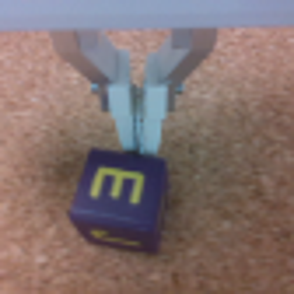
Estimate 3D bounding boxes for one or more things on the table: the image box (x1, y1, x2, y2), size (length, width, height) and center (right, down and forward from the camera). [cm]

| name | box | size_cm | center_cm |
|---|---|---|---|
| purple cube | [70, 150, 168, 252] | [5.8, 3.6, 3.8] | [-0.7, 1.7, 17.5] |

